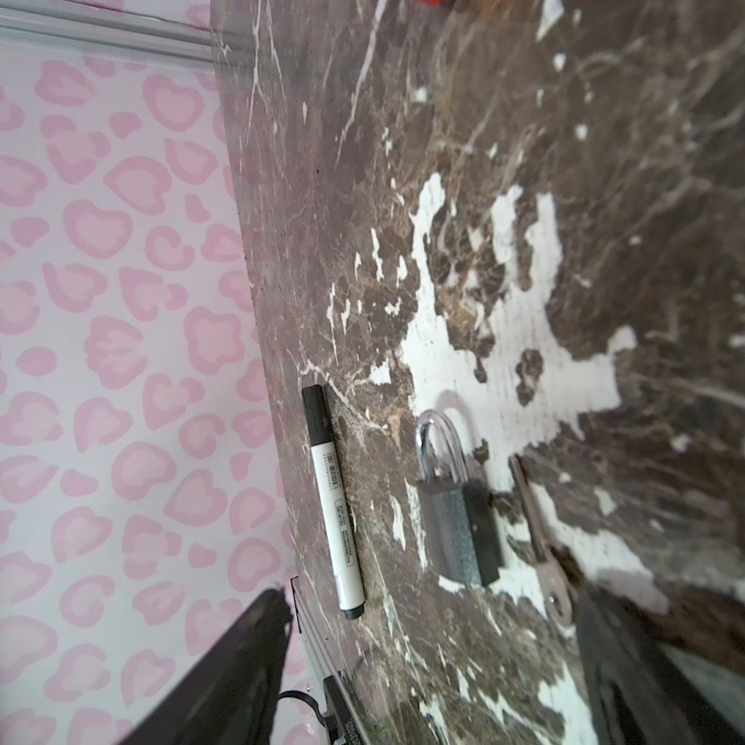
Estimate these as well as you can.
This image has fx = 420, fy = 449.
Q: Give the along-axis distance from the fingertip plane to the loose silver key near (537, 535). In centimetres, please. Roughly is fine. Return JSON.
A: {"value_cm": 2}
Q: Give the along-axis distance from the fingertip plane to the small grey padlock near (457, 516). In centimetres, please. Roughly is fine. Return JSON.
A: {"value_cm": 3}
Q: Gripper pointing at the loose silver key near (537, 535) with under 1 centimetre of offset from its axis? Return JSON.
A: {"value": false}
